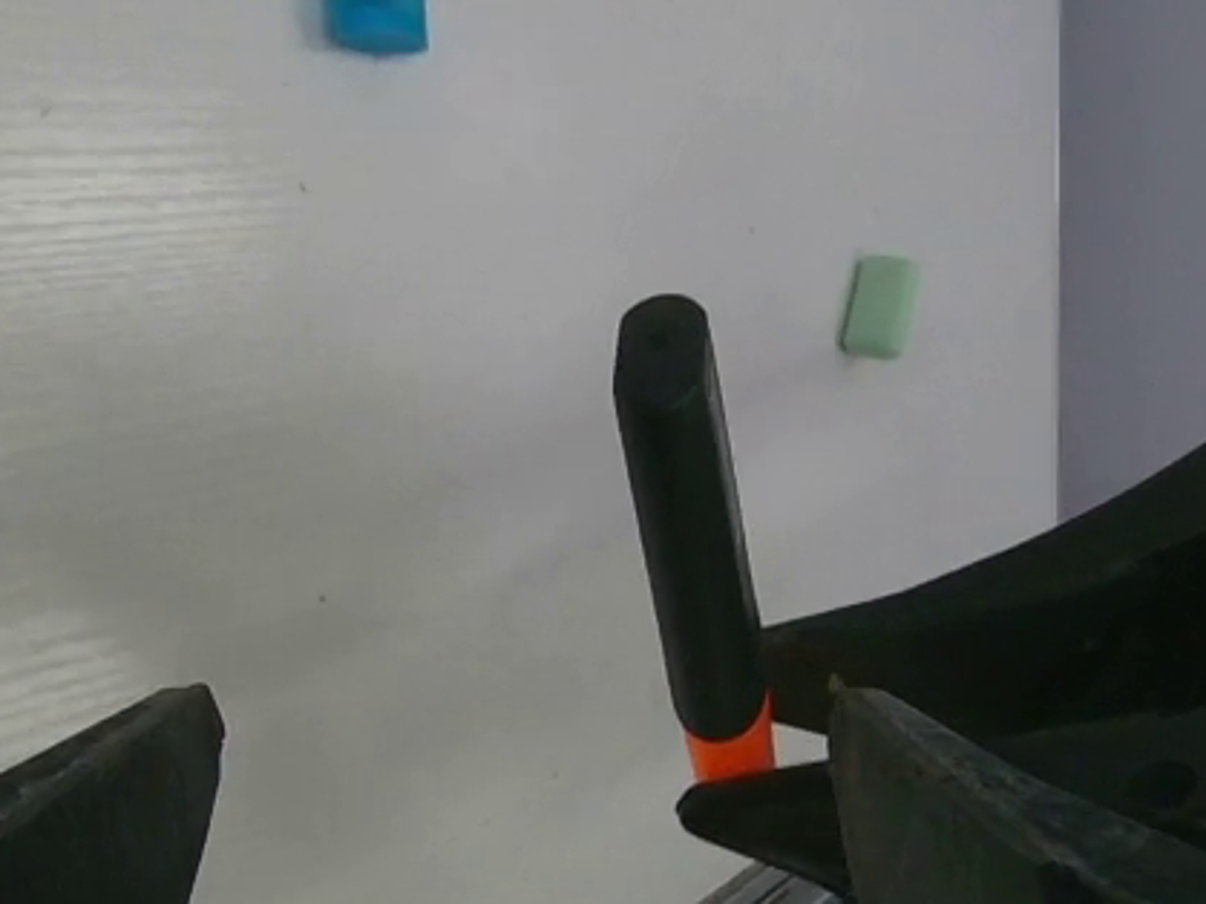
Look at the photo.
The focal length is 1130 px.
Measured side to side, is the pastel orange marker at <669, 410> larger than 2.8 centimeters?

no

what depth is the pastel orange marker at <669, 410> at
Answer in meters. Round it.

0.14

